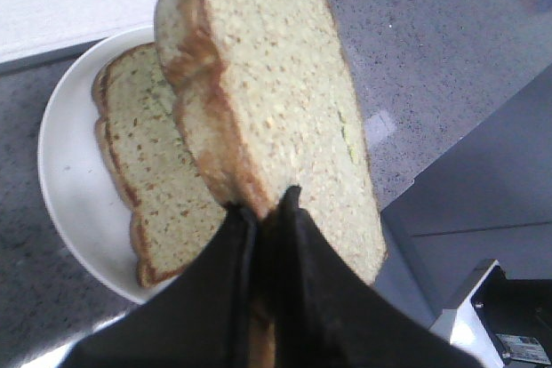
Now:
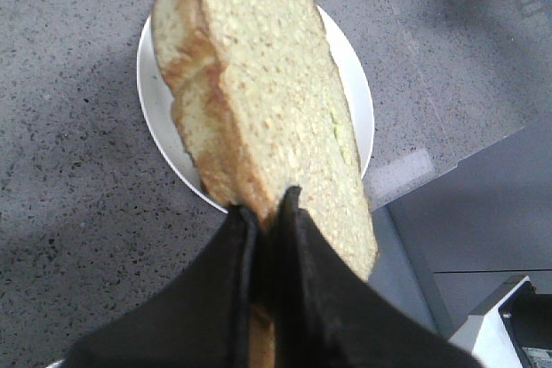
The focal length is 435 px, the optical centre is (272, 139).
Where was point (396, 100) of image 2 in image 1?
hidden
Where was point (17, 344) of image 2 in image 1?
out of view
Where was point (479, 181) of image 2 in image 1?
hidden
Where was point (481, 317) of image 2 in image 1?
[454, 311]
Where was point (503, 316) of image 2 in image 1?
[476, 306]
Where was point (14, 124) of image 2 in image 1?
out of view
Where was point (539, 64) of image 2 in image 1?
[492, 49]
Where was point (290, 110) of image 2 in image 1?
moved
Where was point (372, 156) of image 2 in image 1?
hidden
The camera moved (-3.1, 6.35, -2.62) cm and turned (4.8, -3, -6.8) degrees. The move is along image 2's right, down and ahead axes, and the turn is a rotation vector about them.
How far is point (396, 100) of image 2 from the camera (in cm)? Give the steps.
Match in image 1: hidden, so can't triangulate
Estimated depth ≈ 39.6 cm
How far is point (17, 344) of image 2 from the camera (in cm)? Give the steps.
Match in image 1: out of view, so can't triangulate
Estimated depth ≈ 20.4 cm
